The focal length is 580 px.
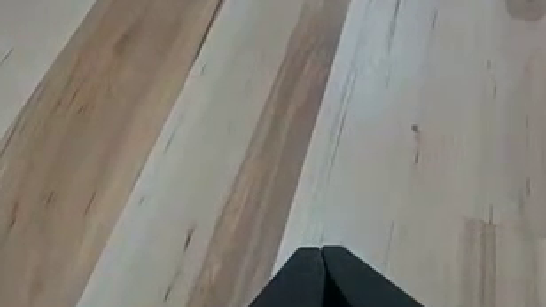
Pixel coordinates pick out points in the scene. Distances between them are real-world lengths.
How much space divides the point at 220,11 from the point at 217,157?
6.4 cm

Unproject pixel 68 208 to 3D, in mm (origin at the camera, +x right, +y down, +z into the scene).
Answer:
(-56, 15, 156)

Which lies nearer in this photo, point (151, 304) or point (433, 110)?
point (151, 304)

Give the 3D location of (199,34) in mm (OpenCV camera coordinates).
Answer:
(-25, -41, 200)

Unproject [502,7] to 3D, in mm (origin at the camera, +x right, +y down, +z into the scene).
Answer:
(86, -54, 216)

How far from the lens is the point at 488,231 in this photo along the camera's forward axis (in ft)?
0.52

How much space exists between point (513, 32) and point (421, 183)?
0.261ft

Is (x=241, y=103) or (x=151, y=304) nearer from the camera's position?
(x=151, y=304)

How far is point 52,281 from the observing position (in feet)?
0.47

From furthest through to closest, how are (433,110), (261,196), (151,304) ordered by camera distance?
(433,110) > (261,196) > (151,304)

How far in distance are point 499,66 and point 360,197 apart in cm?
7.6

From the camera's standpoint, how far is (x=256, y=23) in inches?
8.04

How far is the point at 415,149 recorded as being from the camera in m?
0.17

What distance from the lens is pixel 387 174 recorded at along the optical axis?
16.9 cm

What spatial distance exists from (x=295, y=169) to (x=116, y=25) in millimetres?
84

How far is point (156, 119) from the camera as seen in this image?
176 mm

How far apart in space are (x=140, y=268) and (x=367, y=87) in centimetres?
9.3

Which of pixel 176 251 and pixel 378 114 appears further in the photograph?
pixel 378 114

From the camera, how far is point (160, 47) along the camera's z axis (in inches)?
7.68

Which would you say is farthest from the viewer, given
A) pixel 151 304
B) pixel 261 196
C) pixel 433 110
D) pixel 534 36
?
pixel 534 36

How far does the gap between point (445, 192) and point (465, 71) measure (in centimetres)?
5.1

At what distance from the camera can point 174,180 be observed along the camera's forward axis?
16.4cm

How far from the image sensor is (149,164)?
167mm
